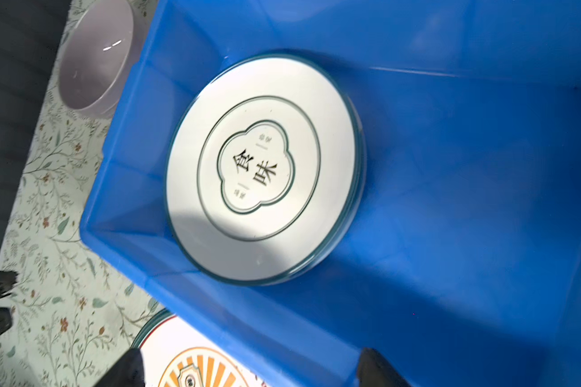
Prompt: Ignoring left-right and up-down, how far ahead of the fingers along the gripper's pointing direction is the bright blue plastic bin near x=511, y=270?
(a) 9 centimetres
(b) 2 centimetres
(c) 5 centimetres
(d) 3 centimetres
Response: (a)

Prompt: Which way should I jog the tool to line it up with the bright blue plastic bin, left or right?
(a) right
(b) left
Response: (a)

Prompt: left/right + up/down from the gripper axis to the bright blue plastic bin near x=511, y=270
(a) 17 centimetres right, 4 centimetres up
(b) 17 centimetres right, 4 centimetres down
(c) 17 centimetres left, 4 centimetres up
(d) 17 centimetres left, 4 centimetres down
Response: (b)

